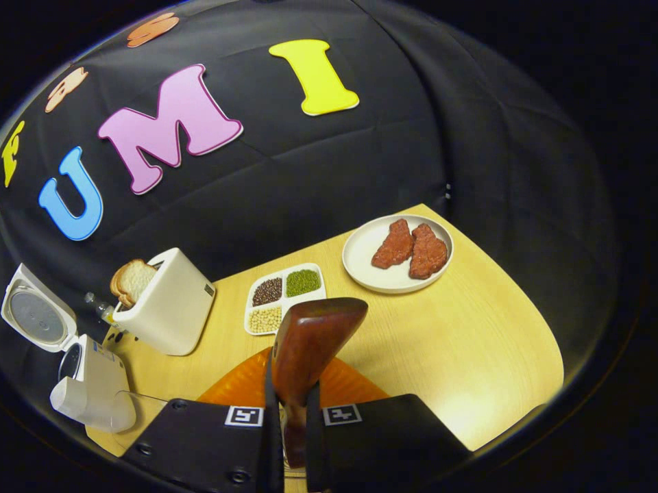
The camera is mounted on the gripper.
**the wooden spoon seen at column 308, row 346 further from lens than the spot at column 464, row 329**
No

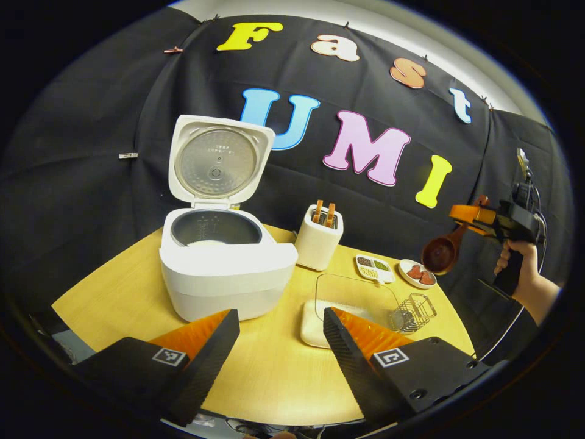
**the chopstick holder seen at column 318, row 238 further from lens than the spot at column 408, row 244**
No

